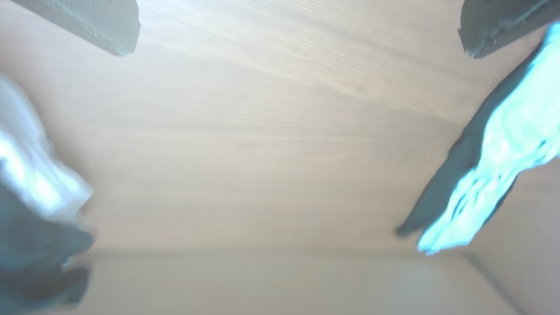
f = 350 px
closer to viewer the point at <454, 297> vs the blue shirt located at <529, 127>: blue shirt located at <529, 127>
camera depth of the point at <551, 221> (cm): 84.3
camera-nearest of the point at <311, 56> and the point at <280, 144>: point at <311, 56>
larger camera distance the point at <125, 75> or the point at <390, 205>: point at <390, 205>
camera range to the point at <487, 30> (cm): 7.9
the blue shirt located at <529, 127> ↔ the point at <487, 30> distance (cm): 68.2
